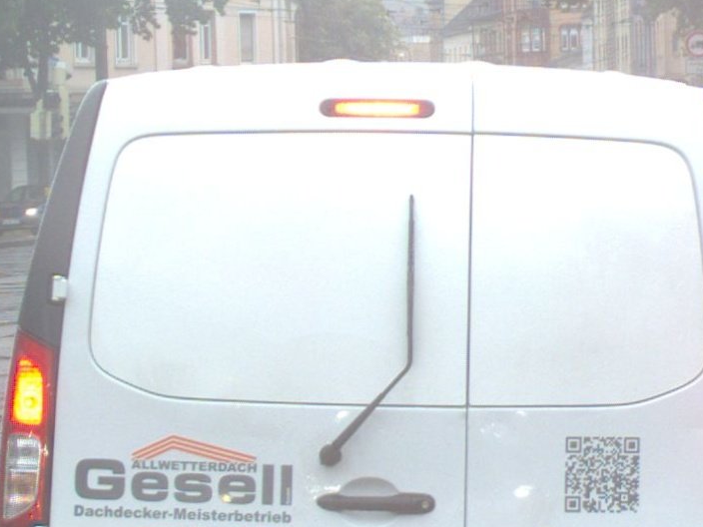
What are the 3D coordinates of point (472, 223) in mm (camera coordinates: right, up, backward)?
(244, 80, -6881)

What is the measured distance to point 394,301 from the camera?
22.5ft

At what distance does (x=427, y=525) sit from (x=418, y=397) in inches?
10.0

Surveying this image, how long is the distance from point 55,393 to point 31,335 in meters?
0.16

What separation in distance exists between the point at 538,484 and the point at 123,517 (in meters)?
0.83

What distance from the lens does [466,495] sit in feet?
22.4

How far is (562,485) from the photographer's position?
6.83 metres

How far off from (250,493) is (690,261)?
3.28ft

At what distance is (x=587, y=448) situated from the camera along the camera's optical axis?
681cm

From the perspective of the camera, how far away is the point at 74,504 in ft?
22.7

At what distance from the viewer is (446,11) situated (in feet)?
22.5

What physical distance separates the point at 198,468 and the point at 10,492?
0.39 m

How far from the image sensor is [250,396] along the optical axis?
687cm

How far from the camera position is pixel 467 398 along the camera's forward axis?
22.4ft

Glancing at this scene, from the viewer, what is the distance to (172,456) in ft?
22.6

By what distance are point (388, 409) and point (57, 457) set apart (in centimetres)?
69

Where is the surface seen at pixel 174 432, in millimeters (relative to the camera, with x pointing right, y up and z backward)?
(-355, -337, -6892)

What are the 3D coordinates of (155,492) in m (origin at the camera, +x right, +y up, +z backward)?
(-0.40, -0.46, -6.94)
